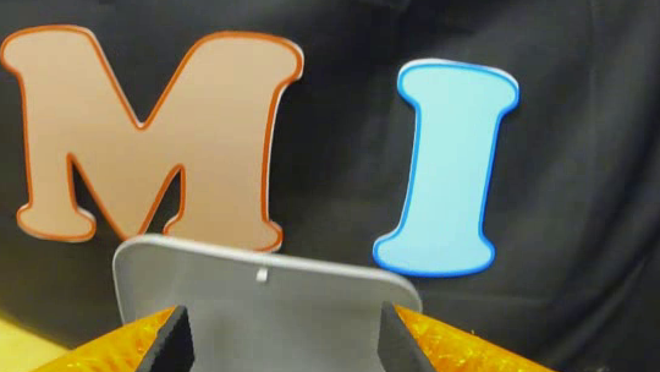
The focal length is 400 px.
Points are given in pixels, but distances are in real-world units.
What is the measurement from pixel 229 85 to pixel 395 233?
28.0 centimetres

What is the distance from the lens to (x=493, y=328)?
1.634ft

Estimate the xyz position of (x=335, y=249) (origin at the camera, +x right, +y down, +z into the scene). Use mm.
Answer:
(8, 88, 478)

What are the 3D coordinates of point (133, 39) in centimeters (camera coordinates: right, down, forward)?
(-21.8, -18.2, 36.8)

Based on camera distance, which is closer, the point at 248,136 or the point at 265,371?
the point at 265,371

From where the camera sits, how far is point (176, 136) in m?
0.411

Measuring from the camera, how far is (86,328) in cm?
49.7

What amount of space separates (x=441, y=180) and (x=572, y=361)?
1.622ft

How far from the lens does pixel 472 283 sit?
19.17 inches

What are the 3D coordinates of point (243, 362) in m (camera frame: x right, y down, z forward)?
(-0.059, 0.148, 0.254)

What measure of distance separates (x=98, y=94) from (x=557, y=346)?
0.792 meters

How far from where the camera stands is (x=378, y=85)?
1.456 feet

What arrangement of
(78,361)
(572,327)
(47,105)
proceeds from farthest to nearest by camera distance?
(572,327) → (47,105) → (78,361)

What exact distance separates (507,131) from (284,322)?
1.280ft

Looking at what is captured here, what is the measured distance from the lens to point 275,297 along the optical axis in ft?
0.709

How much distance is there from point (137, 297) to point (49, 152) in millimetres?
296

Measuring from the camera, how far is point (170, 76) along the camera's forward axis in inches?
15.33

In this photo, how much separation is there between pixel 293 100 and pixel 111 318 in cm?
44.4

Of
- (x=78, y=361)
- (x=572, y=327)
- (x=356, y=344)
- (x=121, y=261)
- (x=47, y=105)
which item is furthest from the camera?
(x=572, y=327)

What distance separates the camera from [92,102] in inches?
14.77

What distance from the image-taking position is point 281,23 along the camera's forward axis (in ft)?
1.306

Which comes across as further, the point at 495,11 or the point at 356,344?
the point at 495,11

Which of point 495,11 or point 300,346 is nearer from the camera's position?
point 300,346
